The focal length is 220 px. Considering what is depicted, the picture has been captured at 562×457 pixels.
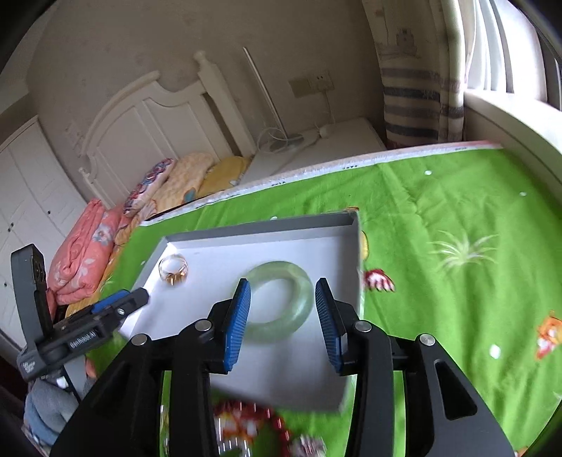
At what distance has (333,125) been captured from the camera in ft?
2.665

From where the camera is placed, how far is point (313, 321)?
165 millimetres

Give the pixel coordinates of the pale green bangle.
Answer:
[281,299]

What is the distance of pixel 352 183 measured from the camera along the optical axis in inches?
10.81

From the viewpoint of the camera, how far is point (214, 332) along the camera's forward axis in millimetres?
76

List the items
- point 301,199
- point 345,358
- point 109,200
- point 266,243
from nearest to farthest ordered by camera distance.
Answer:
1. point 345,358
2. point 266,243
3. point 301,199
4. point 109,200

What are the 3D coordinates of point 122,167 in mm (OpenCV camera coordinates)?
(-1094, -441, 1133)

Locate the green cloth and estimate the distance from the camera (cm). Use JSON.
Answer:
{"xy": [439, 211], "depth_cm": 18.8}

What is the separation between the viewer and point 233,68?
725mm

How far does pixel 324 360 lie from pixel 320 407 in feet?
0.143

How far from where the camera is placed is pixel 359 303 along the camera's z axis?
0.134 meters

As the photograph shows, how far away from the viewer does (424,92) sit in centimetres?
40.9

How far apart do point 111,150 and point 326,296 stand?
1601mm

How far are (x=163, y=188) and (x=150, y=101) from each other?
502mm

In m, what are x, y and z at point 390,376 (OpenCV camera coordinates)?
(0.033, 0.044, 0.050)

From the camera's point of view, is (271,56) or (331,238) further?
(271,56)

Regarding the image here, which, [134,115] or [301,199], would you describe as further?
[134,115]

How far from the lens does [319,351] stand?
14.5 cm

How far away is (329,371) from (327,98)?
0.948 meters
